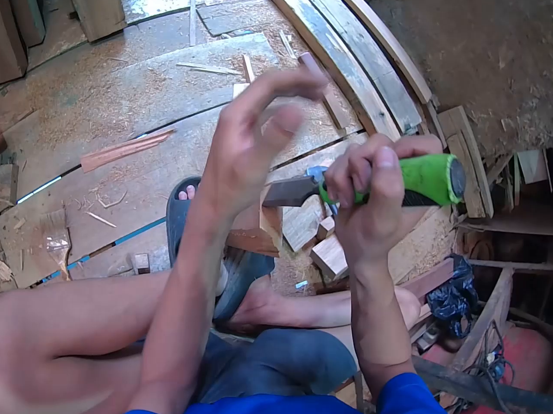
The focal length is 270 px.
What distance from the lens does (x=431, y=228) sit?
0.799m

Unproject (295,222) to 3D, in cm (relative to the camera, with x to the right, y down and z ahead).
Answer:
(4.4, 3.6, 62.3)

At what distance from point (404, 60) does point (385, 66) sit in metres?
0.100

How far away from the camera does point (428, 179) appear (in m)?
0.138

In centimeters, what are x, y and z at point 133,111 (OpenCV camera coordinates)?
(-30.6, -21.4, 49.6)

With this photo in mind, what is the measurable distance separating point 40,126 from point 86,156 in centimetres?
15.1

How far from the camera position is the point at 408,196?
6.03 inches

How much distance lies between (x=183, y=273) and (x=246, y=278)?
279 mm

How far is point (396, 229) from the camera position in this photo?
0.170 meters

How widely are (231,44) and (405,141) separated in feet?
1.971

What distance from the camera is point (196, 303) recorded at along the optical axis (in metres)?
0.236

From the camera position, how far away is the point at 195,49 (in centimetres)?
54.9

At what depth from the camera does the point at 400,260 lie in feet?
2.345

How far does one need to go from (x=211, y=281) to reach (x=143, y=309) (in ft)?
0.399

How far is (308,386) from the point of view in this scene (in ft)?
1.393

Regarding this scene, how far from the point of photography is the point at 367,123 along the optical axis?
72.3 centimetres

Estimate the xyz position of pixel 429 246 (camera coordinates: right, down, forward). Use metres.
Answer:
(0.530, 0.130, 0.794)
